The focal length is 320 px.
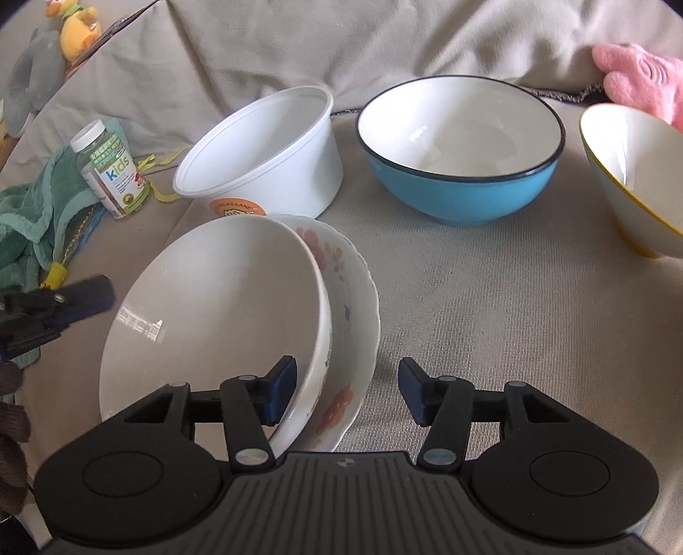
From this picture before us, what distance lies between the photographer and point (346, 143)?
0.980ft

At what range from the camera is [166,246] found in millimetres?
330

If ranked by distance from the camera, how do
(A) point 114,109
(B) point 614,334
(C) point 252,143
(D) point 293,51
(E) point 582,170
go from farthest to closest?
(A) point 114,109 > (D) point 293,51 > (C) point 252,143 > (E) point 582,170 > (B) point 614,334

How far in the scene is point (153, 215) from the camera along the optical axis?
1.268 ft

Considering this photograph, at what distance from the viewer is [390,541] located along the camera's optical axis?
3.6 cm

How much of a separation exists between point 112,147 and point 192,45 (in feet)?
0.623

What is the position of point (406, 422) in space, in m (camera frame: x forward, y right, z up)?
(0.155, 0.031, -0.071)

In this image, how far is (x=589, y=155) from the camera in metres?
0.137

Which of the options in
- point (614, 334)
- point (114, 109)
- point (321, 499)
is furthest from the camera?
point (114, 109)

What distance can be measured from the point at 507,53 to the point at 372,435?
1.372 feet

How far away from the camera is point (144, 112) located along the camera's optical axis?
0.410 m

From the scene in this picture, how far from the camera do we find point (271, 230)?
0.161 metres

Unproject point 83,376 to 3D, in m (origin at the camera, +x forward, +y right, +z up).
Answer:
(0.261, -0.302, -0.102)

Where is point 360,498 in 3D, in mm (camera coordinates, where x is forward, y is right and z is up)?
(46, 2, -36)

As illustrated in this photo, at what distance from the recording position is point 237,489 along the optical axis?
4.6 cm

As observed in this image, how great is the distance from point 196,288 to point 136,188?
0.343 metres

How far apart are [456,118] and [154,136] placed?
52.1 cm

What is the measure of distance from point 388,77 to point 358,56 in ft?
0.155

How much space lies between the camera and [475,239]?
0.665 feet

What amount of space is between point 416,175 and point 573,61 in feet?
1.159

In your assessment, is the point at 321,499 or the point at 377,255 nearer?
the point at 321,499

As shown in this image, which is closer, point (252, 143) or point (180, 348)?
point (180, 348)
